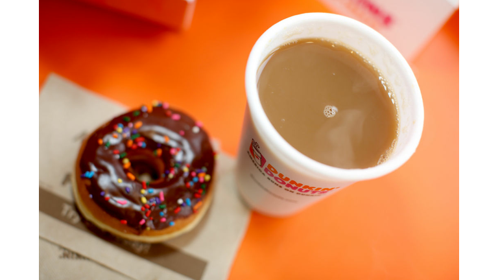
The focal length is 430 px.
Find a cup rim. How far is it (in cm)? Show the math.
Position in the image: (293, 151)
Edges: (251, 49), (404, 162)
Size in the image = √((404 − 251)² + (162 − 49)²) = 190 px
True size ≈ 8.6 cm
Distance from the camera = focal length × true size / size in the image = 430 × 8.6 / 190 = 19.5 cm
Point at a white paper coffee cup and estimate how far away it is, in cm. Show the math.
Position in the image: (288, 166)
Edges: (253, 207), (380, 34)
Size in the image = √((380 − 253)² + (207 − 34)²) = 215 px
True size ≈ 10.9 cm
Distance from the camera = focal length × true size / size in the image = 430 × 10.9 / 215 = 21.8 cm
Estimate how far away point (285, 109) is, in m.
0.220
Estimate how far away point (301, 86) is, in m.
0.225
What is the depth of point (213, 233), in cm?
30.1
